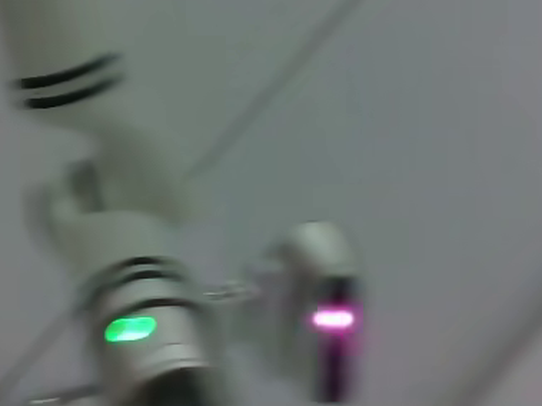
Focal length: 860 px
Question: How far back from the lens is the spot at x=419, y=169?
Answer: Approximately 82.7 cm

Question: Using depth, how far is the spot at x=369, y=177 from the spot at x=276, y=105?
Answer: Approximately 11.5 cm

Question: In three-dimensional space, how far apart are the spot at x=358, y=135 and the spot at x=39, y=12?
Answer: Approximately 44.8 cm

Question: Can you tell how far the spot at x=198, y=240 is from the camera?
Answer: Approximately 79.7 cm

Question: I'd like the distance from the camera to the spot at x=47, y=39.
Answer: Approximately 40.9 cm

Question: Distance of the spot at x=358, y=135 from the lens?
Answer: Approximately 80.7 cm

Question: Can you tell how far the spot at x=39, y=12 is from the camera?
Answer: Approximately 40.2 cm

Question: How long would a straight line from the spot at x=47, y=39 to the spot at x=419, y=169 be?
Answer: Approximately 48.8 cm

